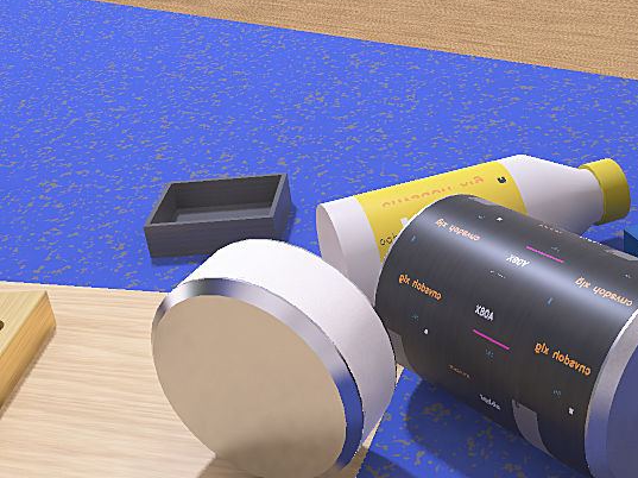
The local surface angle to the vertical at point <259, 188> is 0 degrees.
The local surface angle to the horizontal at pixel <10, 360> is 90 degrees.
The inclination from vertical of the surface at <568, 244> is 80 degrees.
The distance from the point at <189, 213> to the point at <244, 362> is 0.240 m.
